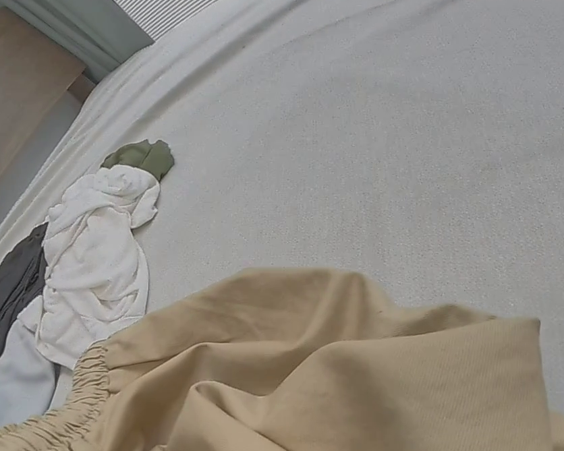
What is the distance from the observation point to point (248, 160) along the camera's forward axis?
324 mm

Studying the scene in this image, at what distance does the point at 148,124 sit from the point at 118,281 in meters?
0.335

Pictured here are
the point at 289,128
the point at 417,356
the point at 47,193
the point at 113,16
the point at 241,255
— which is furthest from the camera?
the point at 113,16

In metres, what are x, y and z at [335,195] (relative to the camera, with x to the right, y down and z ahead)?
(0.035, -0.020, 0.245)

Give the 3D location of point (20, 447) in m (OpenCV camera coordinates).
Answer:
(-0.098, 0.084, 0.090)

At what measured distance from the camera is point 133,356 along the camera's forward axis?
18.6 centimetres

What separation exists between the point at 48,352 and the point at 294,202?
256 mm

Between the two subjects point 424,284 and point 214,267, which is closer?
point 424,284

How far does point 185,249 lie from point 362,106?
0.183m

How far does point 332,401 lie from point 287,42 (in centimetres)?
45.8

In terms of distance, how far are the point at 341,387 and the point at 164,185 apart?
0.335 meters

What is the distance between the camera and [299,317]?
0.530 ft

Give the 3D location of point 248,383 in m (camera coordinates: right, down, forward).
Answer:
(-0.013, 0.072, 0.152)

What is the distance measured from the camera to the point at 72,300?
0.274 meters

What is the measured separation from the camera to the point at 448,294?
16.8cm

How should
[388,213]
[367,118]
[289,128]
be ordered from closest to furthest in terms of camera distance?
[388,213] → [367,118] → [289,128]

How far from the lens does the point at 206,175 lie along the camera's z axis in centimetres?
34.5

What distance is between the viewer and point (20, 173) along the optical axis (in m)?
0.851

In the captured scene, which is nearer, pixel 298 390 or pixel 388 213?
pixel 298 390

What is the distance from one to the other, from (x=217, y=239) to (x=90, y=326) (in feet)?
0.437

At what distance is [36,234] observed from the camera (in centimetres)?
40.9

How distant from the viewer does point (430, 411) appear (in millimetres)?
77

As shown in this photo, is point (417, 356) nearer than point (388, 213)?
Yes
